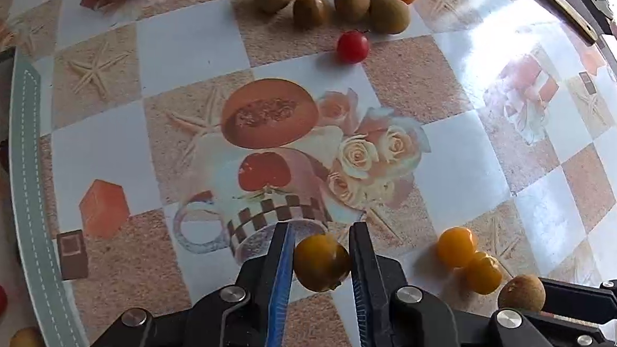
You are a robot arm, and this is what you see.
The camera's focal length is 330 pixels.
Camera distance of the red cherry tomato near (352, 45), in cm? Leave out the unit. 18.5
gripper aperture needed for the red cherry tomato near (352, 45), in cm? Leave out the unit. 1.9
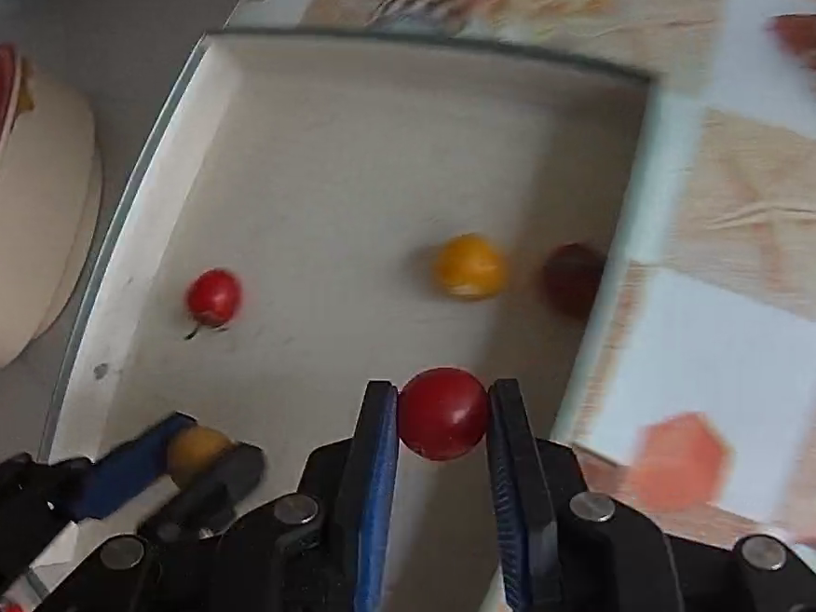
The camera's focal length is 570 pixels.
Camera distance of the red cherry tomato near (444, 403), in cm? Leave out the unit. 11.6
gripper aperture needed for the orange fruit near (470, 265), in cm? Leave out the unit. 2.2
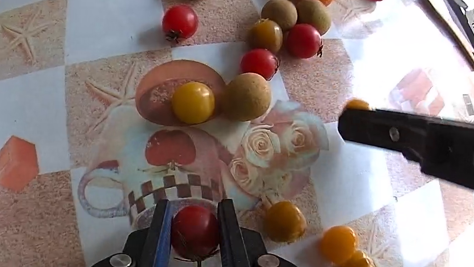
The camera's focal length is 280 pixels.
Camera distance of the red cherry tomato near (181, 18), in cm? Leave out the unit. 15.2
gripper aperture needed for the yellow tomato near (194, 103), in cm? Leave out the unit. 2.2
